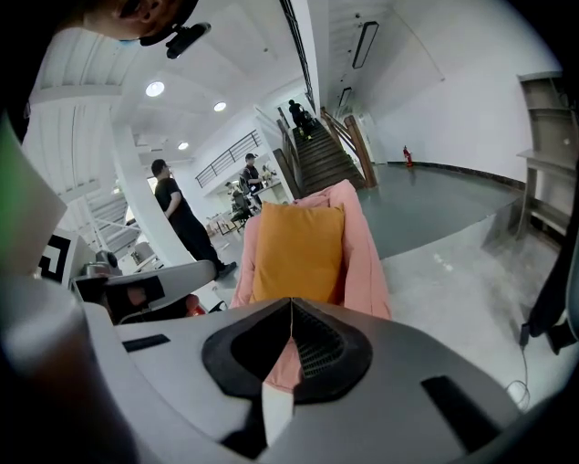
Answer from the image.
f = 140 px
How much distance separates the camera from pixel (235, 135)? 5.2 meters
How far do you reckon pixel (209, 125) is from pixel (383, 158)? 6.7 meters
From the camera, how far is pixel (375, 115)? 2.6 meters
